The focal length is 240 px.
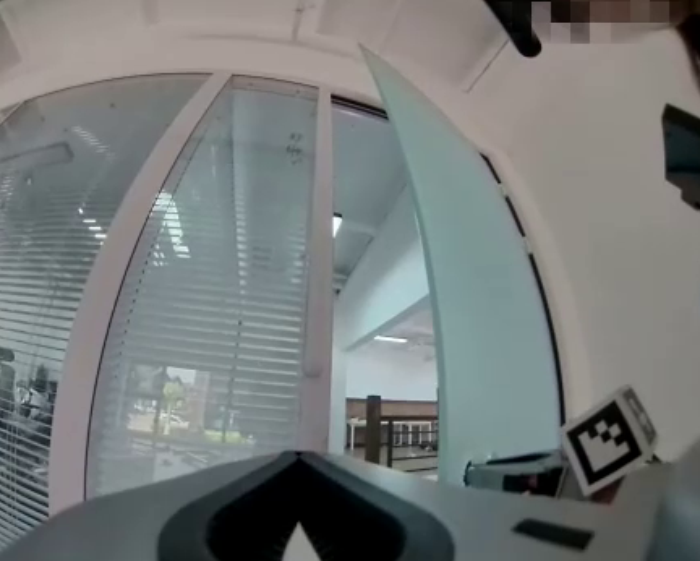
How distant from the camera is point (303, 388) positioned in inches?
16.07

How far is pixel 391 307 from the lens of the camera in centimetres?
295.1

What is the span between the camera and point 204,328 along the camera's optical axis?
402 mm

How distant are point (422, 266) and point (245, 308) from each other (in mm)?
2280

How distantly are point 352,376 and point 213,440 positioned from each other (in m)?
4.194

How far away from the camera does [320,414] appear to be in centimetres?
39.2

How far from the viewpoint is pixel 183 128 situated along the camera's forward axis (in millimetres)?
614

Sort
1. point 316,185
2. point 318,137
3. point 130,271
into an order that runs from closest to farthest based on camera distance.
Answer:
point 130,271
point 316,185
point 318,137

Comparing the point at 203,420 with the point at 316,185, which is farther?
the point at 316,185

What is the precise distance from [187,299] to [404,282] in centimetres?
253.8

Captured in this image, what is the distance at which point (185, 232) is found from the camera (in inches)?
18.74

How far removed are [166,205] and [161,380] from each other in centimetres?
41.4

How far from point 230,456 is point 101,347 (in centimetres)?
31.9

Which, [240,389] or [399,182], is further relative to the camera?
[399,182]

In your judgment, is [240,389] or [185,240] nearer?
[240,389]

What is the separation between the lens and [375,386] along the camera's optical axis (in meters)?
4.320

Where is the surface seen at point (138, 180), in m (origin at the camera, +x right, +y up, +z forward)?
(-0.513, 0.286, 0.475)

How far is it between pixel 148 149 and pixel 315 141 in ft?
1.674

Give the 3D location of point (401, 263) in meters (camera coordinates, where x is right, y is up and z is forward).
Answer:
(0.594, 0.204, 2.913)

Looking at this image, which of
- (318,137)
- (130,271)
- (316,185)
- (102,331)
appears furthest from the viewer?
(318,137)

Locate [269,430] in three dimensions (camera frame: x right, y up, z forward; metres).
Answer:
(-0.137, -0.265, 0.360)

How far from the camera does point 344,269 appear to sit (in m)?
4.342

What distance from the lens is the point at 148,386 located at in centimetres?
31.0
